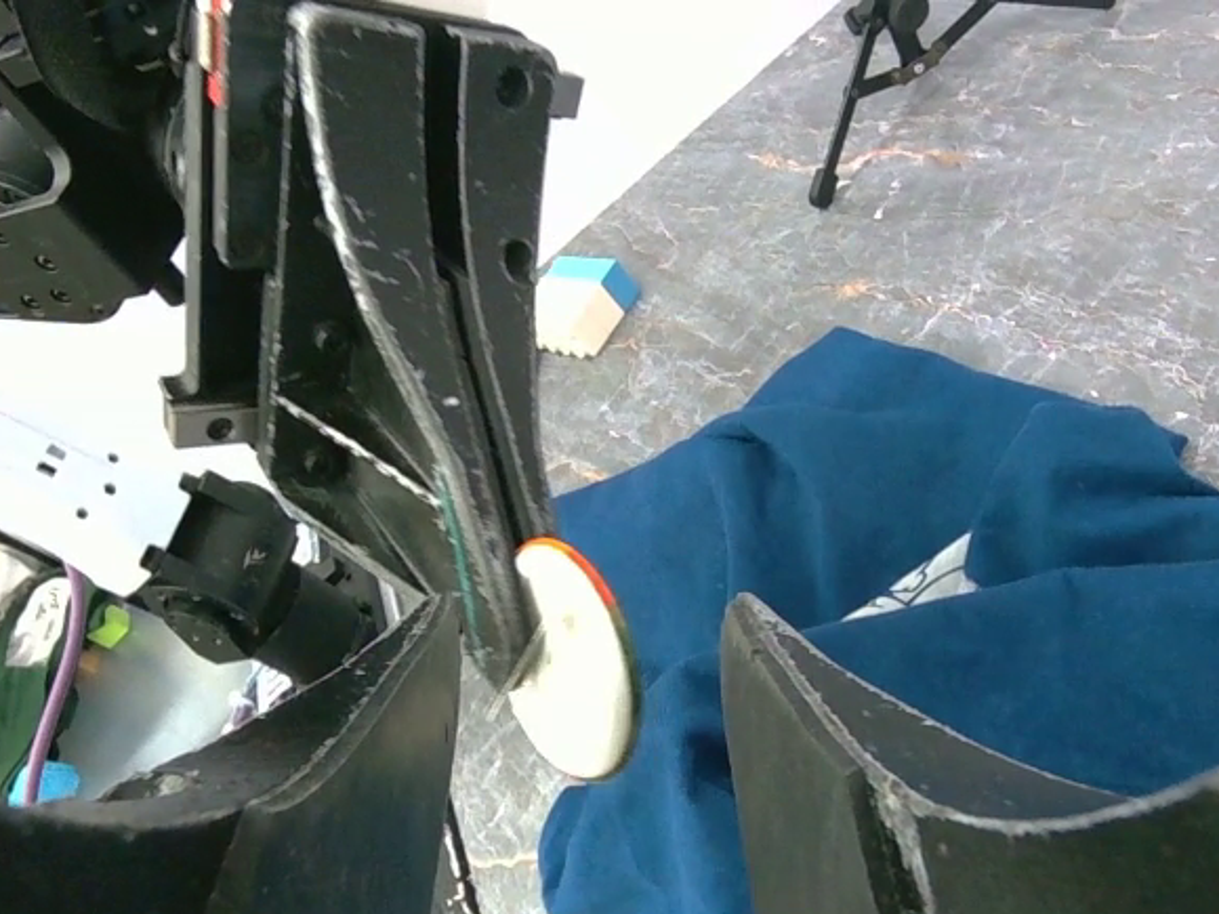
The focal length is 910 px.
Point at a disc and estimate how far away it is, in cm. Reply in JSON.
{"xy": [574, 698], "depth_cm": 15.6}
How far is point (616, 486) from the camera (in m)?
0.489
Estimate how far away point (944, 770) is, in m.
0.078
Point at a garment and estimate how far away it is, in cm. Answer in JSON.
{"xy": [1175, 631], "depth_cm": 26.7}
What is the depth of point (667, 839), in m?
0.266
